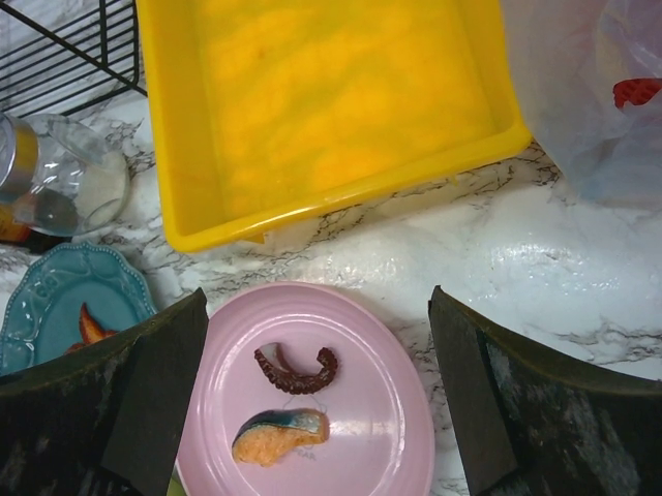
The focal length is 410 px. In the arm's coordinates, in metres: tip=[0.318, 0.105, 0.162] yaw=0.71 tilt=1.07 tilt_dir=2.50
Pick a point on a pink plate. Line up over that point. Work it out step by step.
Pink plate: at (378, 452)
Going straight down, the gripper lands at: (400, 308)
Offset right in the image: about -0.019 m
Offset up in the image: about -0.097 m
Image right, in the arm's axes = (cos(yaw), sin(yaw)) = (cos(0.71), sin(0.71)) = (0.758, 0.652)
Image up, in the arm's axes = (-sin(yaw), cos(yaw)) = (-0.652, 0.758)
Move = offset right * image right + offset up * image up = -0.019 * (0.758, 0.652) + (-0.097) * (-0.652, 0.758) = (0.049, -0.086) m
Goal = tip + move = (0.318, 0.105) + (0.049, -0.086) = (0.367, 0.019) m
Distance to move = sqrt(0.049^2 + (-0.086)^2) = 0.099 m
Lined up already (within 0.02 m)? 0.099 >= 0.02, so no
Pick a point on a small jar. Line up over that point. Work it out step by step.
Small jar: at (63, 176)
Going straight down, the gripper lands at: (400, 308)
Offset right in the image: about -0.248 m
Offset up in the image: about 0.105 m
Image right, in the arm's axes = (cos(yaw), sin(yaw)) = (cos(0.71), sin(0.71)) = (0.758, 0.652)
Image up, in the arm's axes = (-sin(yaw), cos(yaw)) = (-0.652, 0.758)
Move = offset right * image right + offset up * image up = -0.248 * (0.758, 0.652) + 0.105 * (-0.652, 0.758) = (-0.256, -0.082) m
Goal = tip + move = (0.318, 0.105) + (-0.256, -0.082) = (0.062, 0.023) m
Distance to move = sqrt((-0.256)^2 + (-0.082)^2) = 0.269 m
Lined up already (within 0.02 m)? 0.269 >= 0.02, so no
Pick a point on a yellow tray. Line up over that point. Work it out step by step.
Yellow tray: at (297, 109)
Going straight down, the gripper lands at: (400, 308)
Offset right in the image: about -0.078 m
Offset up in the image: about 0.162 m
Image right, in the arm's axes = (cos(yaw), sin(yaw)) = (cos(0.71), sin(0.71)) = (0.758, 0.652)
Image up, in the arm's axes = (-sin(yaw), cos(yaw)) = (-0.652, 0.758)
Move = offset right * image right + offset up * image up = -0.078 * (0.758, 0.652) + 0.162 * (-0.652, 0.758) = (-0.165, 0.072) m
Goal = tip + move = (0.318, 0.105) + (-0.165, 0.072) = (0.153, 0.177) m
Distance to move = sqrt((-0.165)^2 + 0.072^2) = 0.180 m
Lined up already (within 0.02 m)? 0.180 >= 0.02, so no
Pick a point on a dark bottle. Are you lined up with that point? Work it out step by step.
Dark bottle: at (17, 235)
Going straight down, the gripper lands at: (400, 308)
Offset right in the image: about -0.331 m
Offset up in the image: about 0.069 m
Image right, in the arm's axes = (cos(yaw), sin(yaw)) = (cos(0.71), sin(0.71)) = (0.758, 0.652)
Image up, in the arm's axes = (-sin(yaw), cos(yaw)) = (-0.652, 0.758)
Move = offset right * image right + offset up * image up = -0.331 * (0.758, 0.652) + 0.069 * (-0.652, 0.758) = (-0.296, -0.164) m
Goal = tip + move = (0.318, 0.105) + (-0.296, -0.164) = (0.022, -0.059) m
Distance to move = sqrt((-0.296)^2 + (-0.164)^2) = 0.338 m
Lined up (within 0.02 m)? 0.338 >= 0.02, so no
